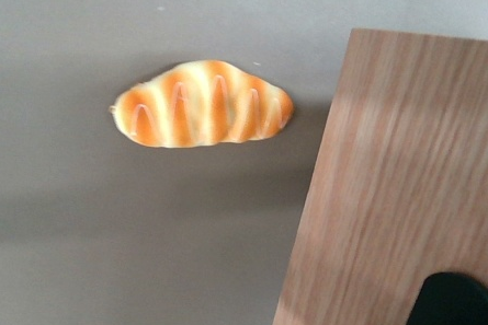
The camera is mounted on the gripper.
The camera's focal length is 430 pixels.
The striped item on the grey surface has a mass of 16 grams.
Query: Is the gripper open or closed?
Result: It cannot be determined.
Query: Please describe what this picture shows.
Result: The picture shows a bread-like item with orange and cream stripes lying on a grey surface, beside a wood-grain panel with a dark rounded object at the lower right corner.
Query: width check, the bread roll at (203, 105) vs 2 centimetres: is it wider
Result: Yes
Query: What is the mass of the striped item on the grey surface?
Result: 16 grams
